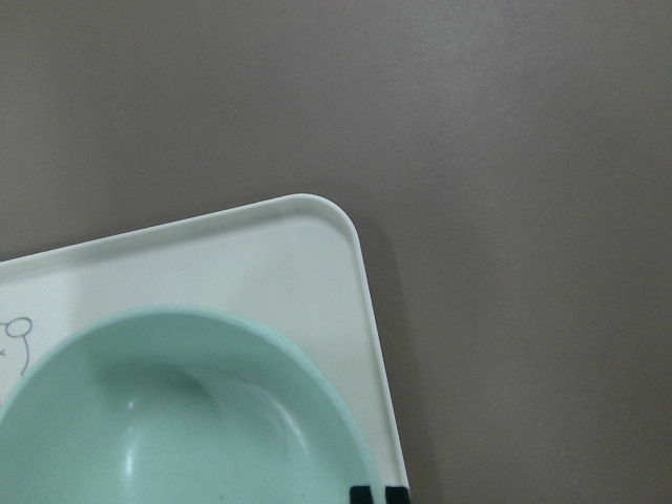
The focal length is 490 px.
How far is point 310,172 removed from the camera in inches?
11.51

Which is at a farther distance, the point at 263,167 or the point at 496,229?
the point at 263,167

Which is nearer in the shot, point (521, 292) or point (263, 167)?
point (521, 292)

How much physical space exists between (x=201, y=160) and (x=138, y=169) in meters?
0.043

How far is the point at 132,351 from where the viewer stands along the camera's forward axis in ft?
0.715

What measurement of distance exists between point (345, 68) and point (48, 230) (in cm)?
21.7

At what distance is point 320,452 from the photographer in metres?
0.218

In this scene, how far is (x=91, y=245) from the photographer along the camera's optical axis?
0.298m

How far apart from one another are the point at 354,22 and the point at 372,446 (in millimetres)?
250

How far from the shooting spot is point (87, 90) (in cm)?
32.2

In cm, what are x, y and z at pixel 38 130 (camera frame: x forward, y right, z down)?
(32.5, -20.1, -8.0)

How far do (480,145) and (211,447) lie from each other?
0.698 feet

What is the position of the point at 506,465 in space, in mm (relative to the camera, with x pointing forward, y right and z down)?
(259, 90, 115)

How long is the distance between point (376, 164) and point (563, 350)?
14.6cm

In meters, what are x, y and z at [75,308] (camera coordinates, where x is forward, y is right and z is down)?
(0.304, -0.165, 0.036)

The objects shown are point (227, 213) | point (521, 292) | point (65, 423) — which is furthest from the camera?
point (227, 213)

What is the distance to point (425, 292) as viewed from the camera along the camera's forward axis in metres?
0.275

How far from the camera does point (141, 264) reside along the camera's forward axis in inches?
11.83

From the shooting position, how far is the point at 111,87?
1.050ft

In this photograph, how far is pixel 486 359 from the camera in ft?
0.873

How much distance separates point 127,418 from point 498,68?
0.883 feet

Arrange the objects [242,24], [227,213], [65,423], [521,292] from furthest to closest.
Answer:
[242,24]
[227,213]
[521,292]
[65,423]

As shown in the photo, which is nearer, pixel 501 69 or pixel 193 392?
pixel 193 392
